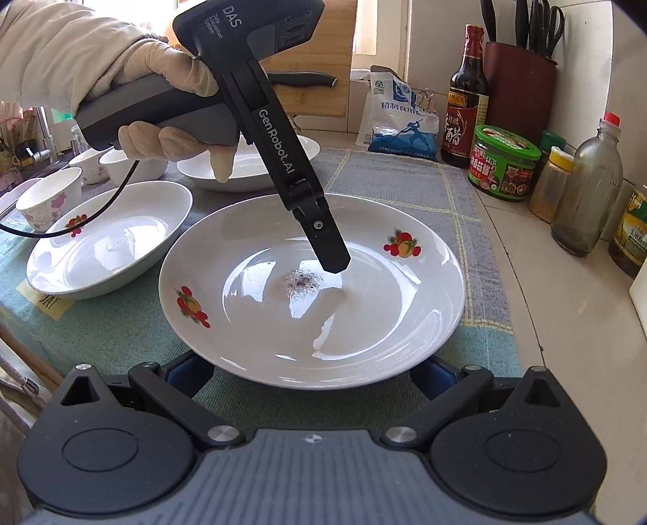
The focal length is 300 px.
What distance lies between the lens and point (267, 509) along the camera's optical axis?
36mm

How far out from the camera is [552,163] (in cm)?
27.8

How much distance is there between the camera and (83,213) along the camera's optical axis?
0.872 feet

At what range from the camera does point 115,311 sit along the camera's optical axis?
0.194 meters

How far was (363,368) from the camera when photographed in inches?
5.15

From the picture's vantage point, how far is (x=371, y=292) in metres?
0.179

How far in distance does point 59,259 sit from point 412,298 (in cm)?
32.2

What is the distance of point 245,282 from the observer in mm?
184

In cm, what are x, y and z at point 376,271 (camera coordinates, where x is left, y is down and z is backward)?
(-4.1, -0.3, -19.2)

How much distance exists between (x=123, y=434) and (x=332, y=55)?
1.821 feet

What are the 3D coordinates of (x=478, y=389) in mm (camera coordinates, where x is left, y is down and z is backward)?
(-47, 32, -71)

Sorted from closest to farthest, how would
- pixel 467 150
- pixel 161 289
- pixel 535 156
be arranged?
1. pixel 161 289
2. pixel 535 156
3. pixel 467 150

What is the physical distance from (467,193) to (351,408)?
32.3cm

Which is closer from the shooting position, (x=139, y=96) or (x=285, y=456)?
(x=285, y=456)

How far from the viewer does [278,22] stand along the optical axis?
126mm

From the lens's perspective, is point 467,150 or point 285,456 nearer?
point 285,456

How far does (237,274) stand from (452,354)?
145 millimetres
